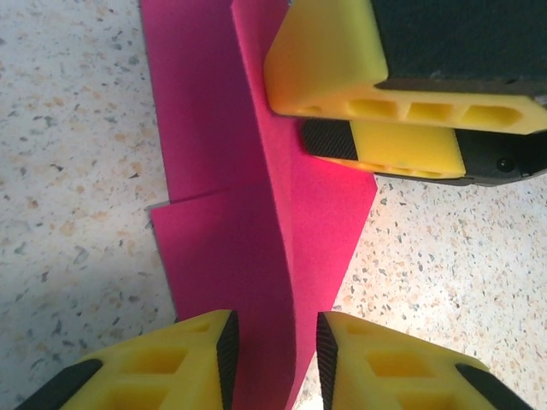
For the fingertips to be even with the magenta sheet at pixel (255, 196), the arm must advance 3.4 cm.
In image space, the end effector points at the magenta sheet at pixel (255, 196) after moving up.
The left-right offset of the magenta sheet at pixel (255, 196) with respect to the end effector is 0.8 cm to the left.
